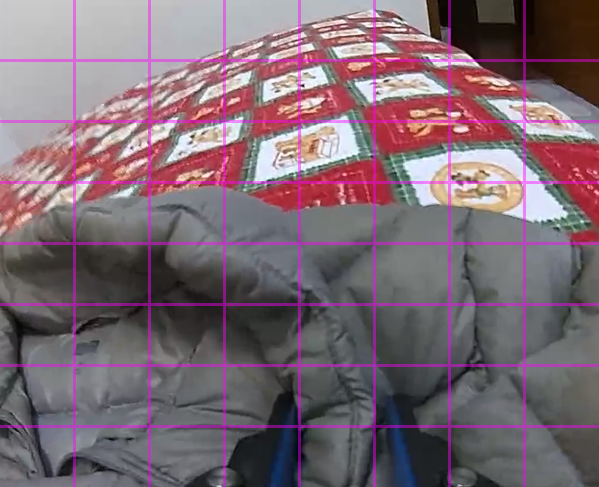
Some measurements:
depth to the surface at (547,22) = 1.730m
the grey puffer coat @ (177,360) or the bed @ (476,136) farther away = the bed
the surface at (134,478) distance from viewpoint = 0.092m
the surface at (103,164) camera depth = 0.405m
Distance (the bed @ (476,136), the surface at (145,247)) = 0.202m
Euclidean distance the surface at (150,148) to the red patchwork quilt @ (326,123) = 0.202m
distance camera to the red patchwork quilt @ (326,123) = 0.284m
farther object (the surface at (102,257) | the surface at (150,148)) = the surface at (150,148)
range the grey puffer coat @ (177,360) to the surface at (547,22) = 2.661m
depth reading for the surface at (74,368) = 0.148m
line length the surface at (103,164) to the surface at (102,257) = 0.329m
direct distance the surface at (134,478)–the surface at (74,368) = 0.079m
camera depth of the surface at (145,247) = 0.116m
